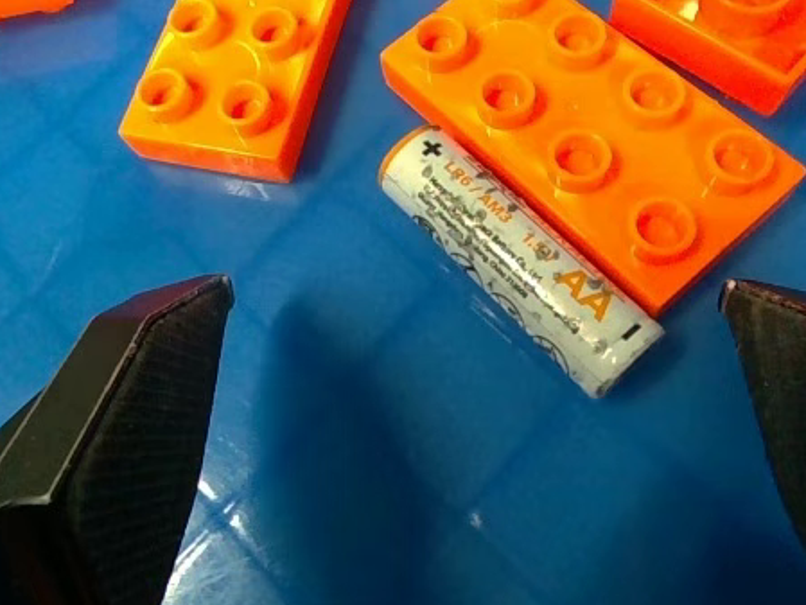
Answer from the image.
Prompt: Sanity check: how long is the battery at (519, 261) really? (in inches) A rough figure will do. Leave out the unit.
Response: 2

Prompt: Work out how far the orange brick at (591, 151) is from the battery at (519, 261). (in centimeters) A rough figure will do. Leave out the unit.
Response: 2

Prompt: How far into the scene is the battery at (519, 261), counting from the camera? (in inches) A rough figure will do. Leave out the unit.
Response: 4

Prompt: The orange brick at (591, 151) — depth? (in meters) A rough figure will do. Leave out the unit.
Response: 0.11

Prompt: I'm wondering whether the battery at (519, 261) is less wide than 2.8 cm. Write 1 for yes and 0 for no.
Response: 1

